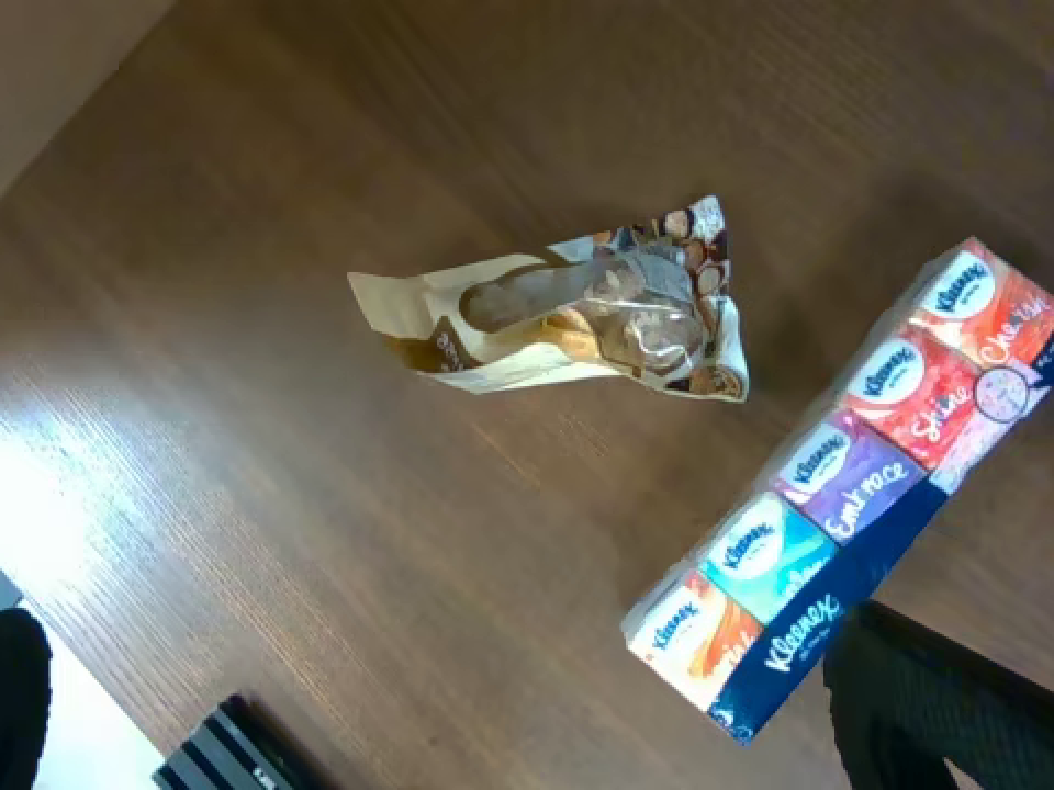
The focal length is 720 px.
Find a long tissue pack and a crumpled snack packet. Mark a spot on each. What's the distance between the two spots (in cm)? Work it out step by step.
Long tissue pack: at (866, 483), depth ~ 34.2 cm
Crumpled snack packet: at (580, 330), depth ~ 37.9 cm
Difference across the image ~ 15.3 cm
Depth difference = 37.9 - 34.2 = 3.7 cm
Straight-line distance = sqrt(difference across the image**2 + depth difference**2) = sqrt(15.3**2 + 3.7**2) = 15.7 cm
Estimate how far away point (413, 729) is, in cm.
41.8
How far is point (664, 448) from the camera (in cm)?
41.5
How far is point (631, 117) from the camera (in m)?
0.437
